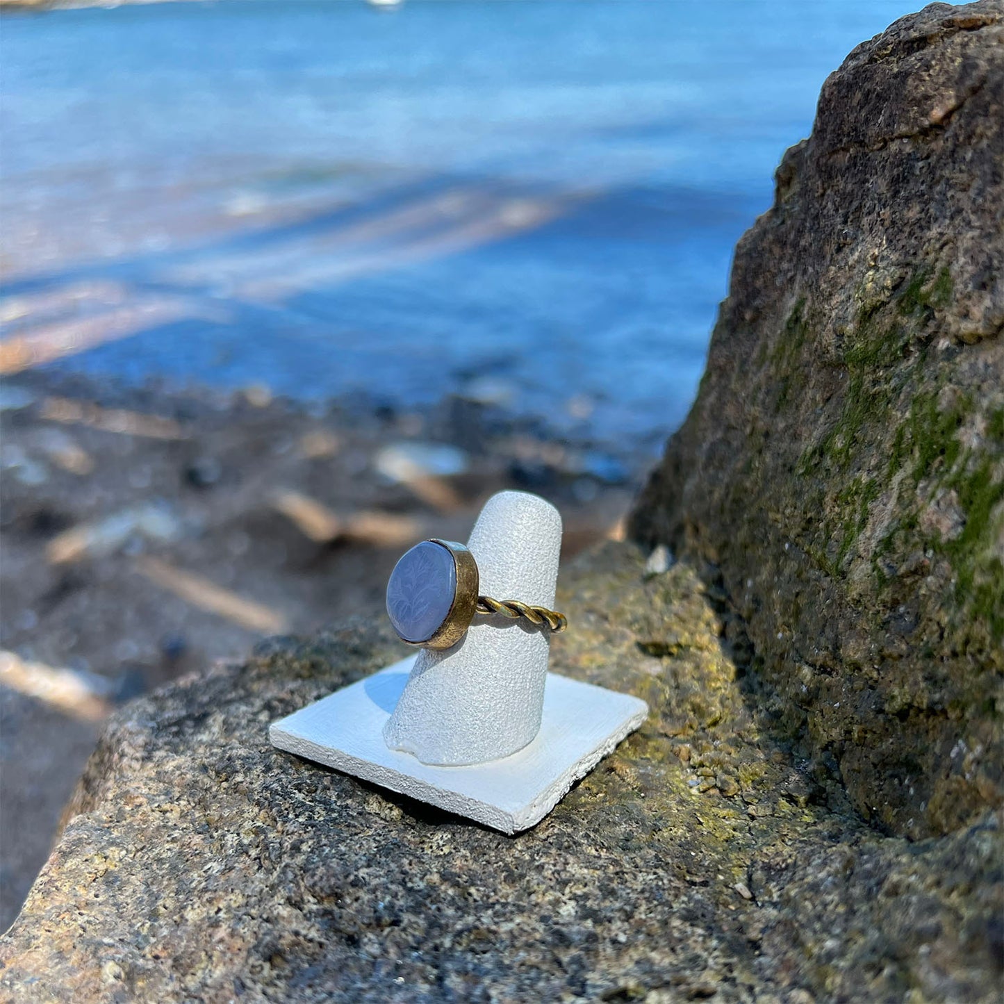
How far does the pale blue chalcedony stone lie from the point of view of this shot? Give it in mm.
251
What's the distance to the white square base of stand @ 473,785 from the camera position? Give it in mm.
247
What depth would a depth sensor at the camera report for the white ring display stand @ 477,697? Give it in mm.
253
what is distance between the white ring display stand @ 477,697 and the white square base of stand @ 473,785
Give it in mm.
15
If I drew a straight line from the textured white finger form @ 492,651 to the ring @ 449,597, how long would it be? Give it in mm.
14
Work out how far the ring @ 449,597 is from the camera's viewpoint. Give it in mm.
247
